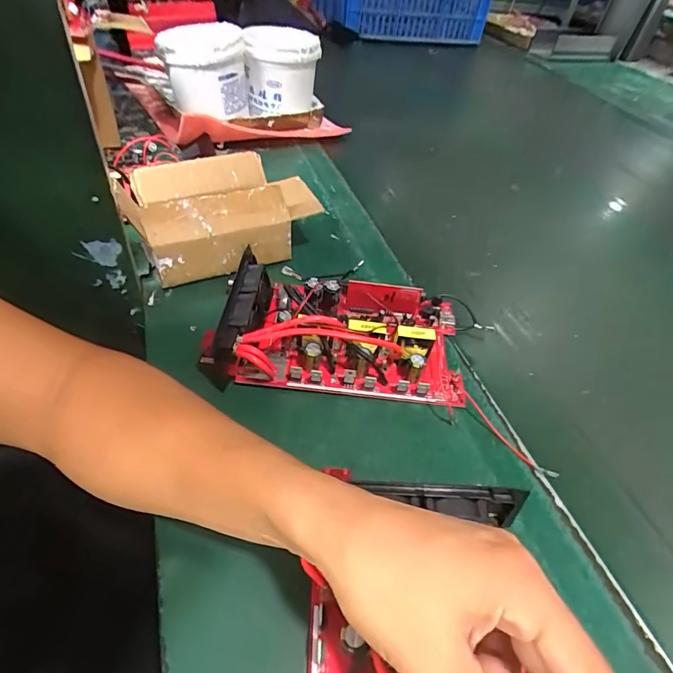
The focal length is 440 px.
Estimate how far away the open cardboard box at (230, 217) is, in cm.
48.6
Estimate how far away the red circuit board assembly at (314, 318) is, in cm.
39.8
